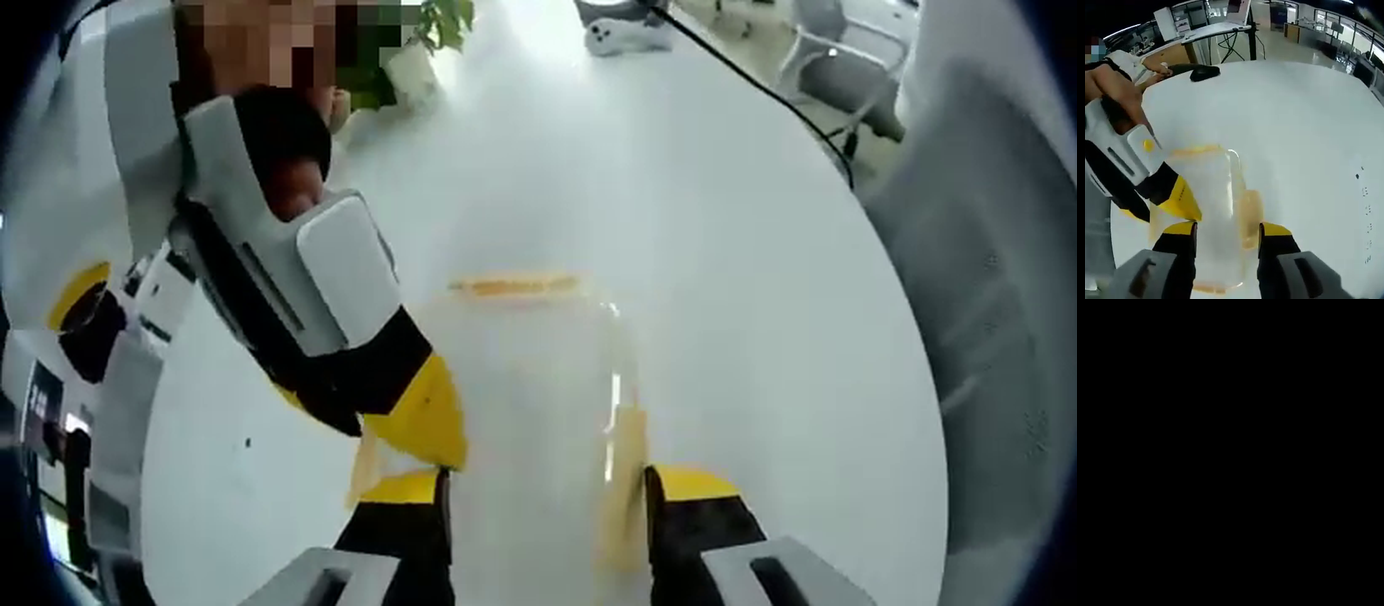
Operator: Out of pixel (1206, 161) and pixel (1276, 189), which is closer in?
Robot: pixel (1276, 189)
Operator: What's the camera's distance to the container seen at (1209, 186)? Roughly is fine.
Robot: 21 cm
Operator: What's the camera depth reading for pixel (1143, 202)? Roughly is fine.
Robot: 12 cm
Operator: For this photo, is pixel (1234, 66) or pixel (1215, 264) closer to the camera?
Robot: pixel (1215, 264)
